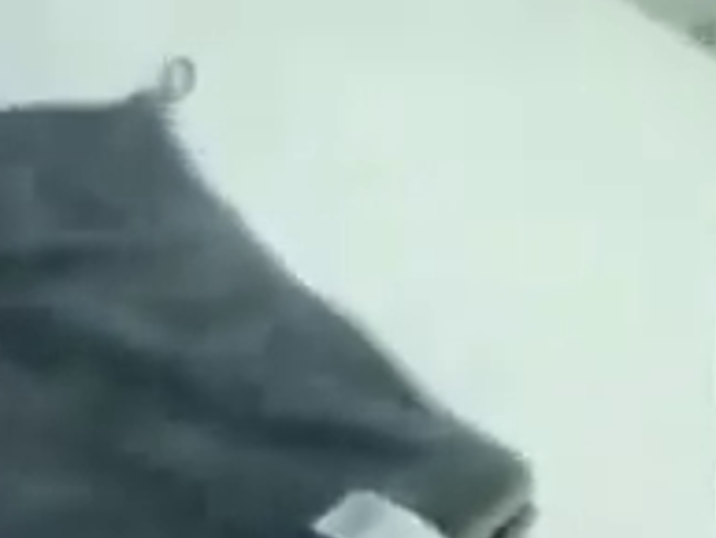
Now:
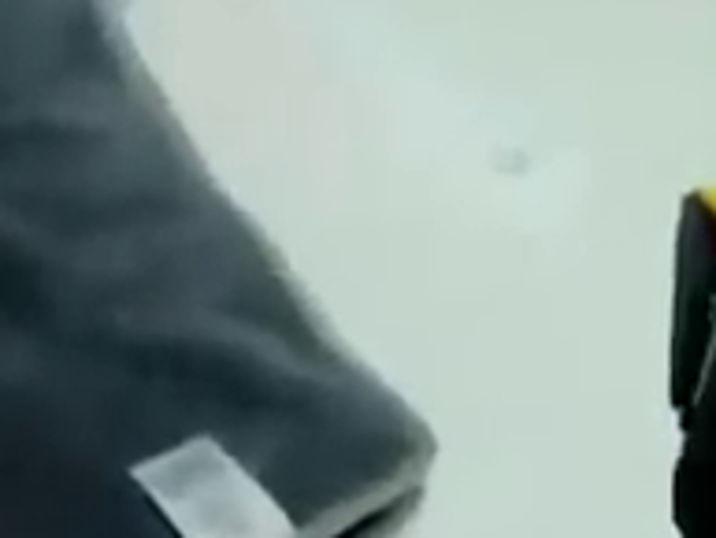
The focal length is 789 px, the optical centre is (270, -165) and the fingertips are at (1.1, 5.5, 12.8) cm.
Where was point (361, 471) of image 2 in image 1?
[489, 495]
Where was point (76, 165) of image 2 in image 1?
[180, 271]
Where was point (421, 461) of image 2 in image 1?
[528, 482]
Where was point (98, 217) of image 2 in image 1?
[212, 315]
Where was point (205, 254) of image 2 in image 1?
[311, 338]
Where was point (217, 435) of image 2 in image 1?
[370, 486]
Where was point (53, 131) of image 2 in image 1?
[154, 244]
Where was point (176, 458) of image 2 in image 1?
[345, 509]
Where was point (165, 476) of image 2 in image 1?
[342, 524]
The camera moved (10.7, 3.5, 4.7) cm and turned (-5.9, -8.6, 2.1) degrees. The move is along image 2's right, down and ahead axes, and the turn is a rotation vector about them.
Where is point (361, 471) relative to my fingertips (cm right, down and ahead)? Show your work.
Same point in image 1: (489, 495)
Lens distortion: too large to triangulate
Depth ≈ 19.9 cm
Right of the camera ≈ 3.0 cm
Down from the camera ≈ 21.3 cm
Offset = (right, down, depth) - fingertips = (3.0, 21.3, 19.9) - (1.1, 5.5, 12.8) = (1.9, 15.8, 7.1) cm
Between the fingers? no
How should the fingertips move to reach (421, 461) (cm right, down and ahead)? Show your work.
Same point in image 1: (528, 482)
Lens distortion: too large to triangulate
Depth ≈ 20.5 cm
Right of the camera ≈ 5.2 cm
Down from the camera ≈ 21.6 cm
Offset = (right, down, depth) - fingertips = (5.2, 21.6, 20.5) - (1.1, 5.5, 12.8) = (4.1, 16.1, 7.7) cm
Between the fingers? no
